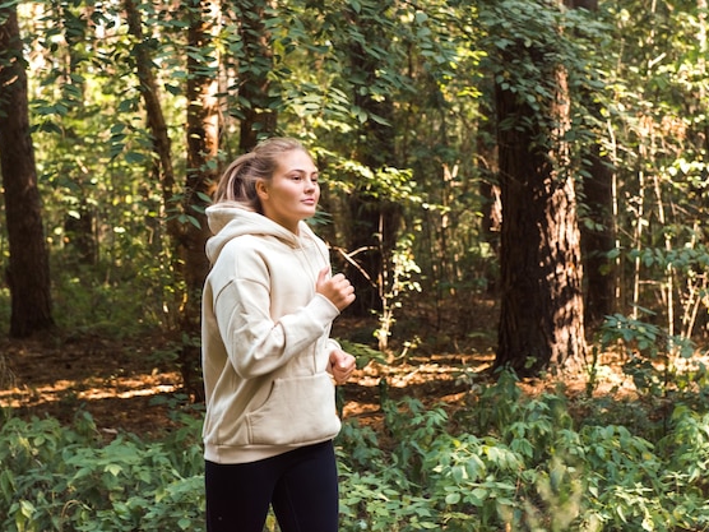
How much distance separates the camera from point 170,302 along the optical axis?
11.6 metres

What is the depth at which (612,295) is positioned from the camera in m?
12.0

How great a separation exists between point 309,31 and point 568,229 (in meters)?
3.13

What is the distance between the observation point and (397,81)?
21.8 ft

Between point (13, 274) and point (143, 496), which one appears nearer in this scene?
point (143, 496)

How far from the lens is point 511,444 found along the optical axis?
5.48 m

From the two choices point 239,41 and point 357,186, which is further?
point 357,186

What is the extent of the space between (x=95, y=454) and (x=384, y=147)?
658cm

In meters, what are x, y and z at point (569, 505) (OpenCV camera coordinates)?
(1.04, 1.16, 4.74)

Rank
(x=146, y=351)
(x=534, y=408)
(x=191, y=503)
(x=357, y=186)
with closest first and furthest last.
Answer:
1. (x=191, y=503)
2. (x=534, y=408)
3. (x=357, y=186)
4. (x=146, y=351)

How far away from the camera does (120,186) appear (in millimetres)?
14419

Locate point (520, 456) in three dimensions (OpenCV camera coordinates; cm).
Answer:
(90, 103, 530)

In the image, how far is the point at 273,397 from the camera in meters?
2.92

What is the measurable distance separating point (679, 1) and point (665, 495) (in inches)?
258

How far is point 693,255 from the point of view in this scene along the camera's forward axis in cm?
682

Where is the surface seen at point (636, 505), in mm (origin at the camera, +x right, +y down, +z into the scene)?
(1400, 1188, 4859)

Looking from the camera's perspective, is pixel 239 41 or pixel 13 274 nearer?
pixel 239 41

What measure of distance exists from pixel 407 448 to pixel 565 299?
3512 millimetres

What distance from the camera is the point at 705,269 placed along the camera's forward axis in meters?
8.82

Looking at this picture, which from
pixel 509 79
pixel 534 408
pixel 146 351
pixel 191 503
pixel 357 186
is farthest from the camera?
pixel 146 351

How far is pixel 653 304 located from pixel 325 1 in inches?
281

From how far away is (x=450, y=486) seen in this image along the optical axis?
15.7 feet

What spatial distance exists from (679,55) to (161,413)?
6.55 metres
